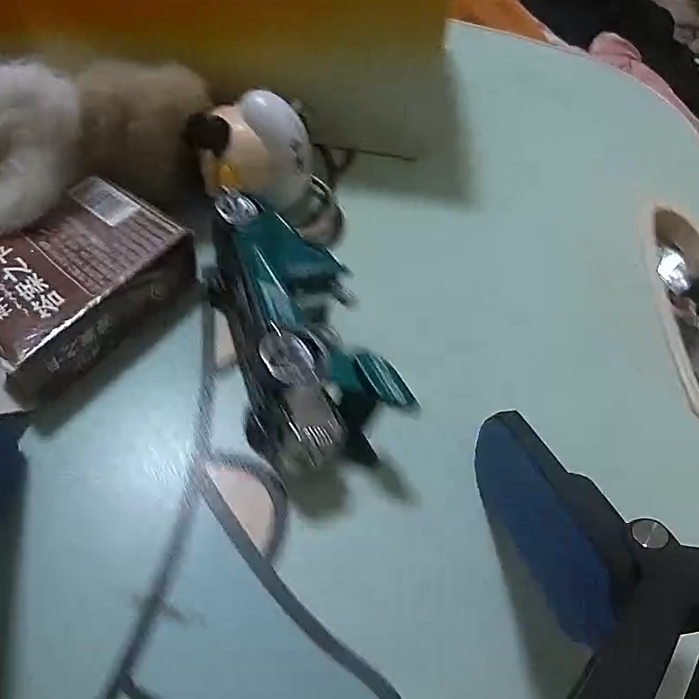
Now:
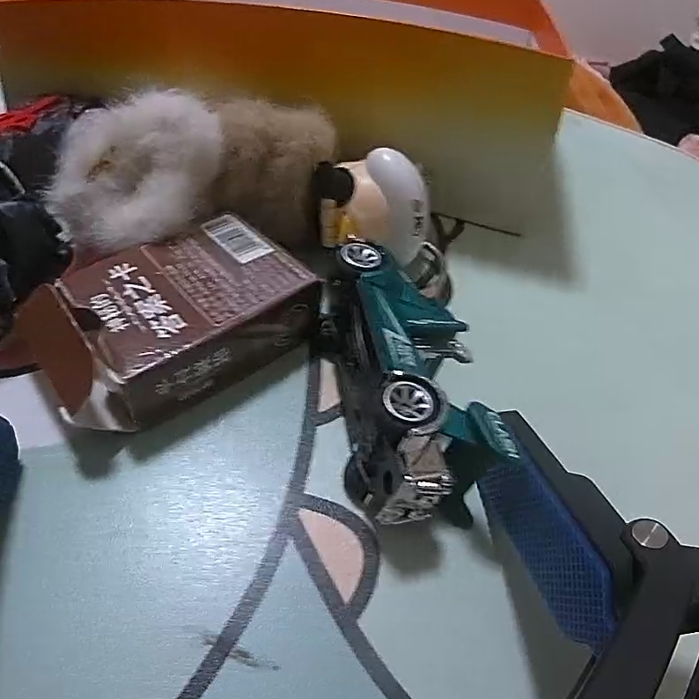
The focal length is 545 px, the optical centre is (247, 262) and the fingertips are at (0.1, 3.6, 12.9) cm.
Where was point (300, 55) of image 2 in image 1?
[174, 4]
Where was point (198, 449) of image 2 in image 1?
[98, 417]
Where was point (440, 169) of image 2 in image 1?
[324, 102]
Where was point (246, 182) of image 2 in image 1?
[110, 146]
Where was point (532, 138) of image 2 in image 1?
[418, 63]
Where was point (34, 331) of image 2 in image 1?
out of view
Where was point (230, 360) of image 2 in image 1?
[114, 324]
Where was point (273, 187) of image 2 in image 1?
[136, 148]
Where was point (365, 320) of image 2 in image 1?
[244, 274]
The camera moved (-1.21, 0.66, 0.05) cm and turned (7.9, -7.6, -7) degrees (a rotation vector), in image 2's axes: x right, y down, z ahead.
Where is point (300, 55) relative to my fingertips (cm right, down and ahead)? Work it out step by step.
In image 1: (174, 4)
Lens distortion: too large to triangulate
Depth by eye ≈ 16.8 cm
Right of the camera ≈ 1.7 cm
Down from the camera ≈ -6.8 cm
Offset = (right, down, depth) - fingertips = (1.7, -6.8, 16.8) - (0.1, 3.6, 12.9) = (1.6, -10.4, 3.9) cm
Would the fingertips close on that exact spot? no
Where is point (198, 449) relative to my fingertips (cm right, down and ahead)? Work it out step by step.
In image 1: (98, 417)
Lens distortion: too large to triangulate
Depth by eye ≈ 11.6 cm
Right of the camera ≈ -1.1 cm
Down from the camera ≈ 4.2 cm
Offset = (right, down, depth) - fingertips = (-1.1, 4.2, 11.6) - (0.1, 3.6, 12.9) = (-1.2, 0.6, -1.3) cm
Would the fingertips close on that exact spot? yes
